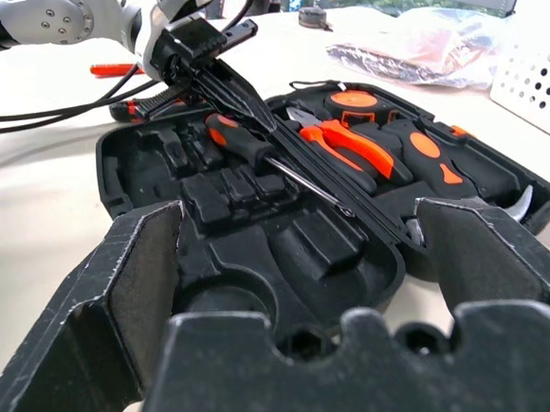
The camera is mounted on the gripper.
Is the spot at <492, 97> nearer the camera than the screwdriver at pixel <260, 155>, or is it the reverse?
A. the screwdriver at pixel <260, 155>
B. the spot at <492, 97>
A
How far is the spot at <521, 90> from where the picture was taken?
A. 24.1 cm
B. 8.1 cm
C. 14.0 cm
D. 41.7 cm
D
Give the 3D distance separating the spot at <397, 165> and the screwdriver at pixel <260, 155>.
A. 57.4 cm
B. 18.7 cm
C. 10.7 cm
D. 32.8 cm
C
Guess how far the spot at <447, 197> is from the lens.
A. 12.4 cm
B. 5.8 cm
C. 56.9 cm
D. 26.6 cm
D
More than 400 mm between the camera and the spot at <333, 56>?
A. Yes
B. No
A
